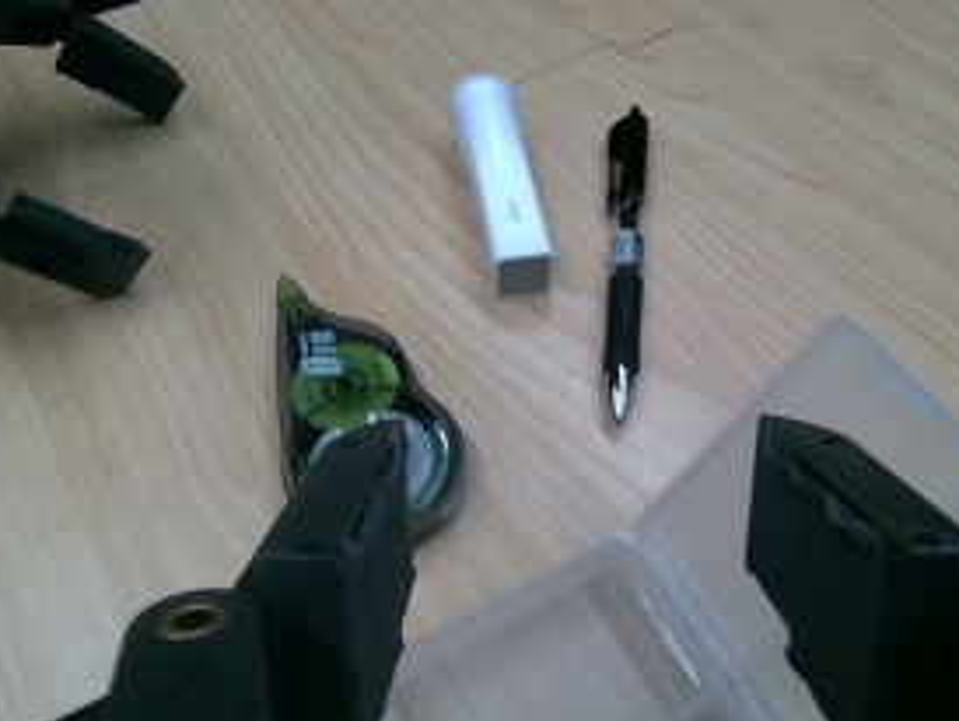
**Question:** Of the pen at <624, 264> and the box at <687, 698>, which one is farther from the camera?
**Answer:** The pen.

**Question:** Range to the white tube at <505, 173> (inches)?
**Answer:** 10.1 inches.

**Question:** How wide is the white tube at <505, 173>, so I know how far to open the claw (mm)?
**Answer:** 20 millimetres.

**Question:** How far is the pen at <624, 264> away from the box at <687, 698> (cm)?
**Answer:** 13.5 centimetres.

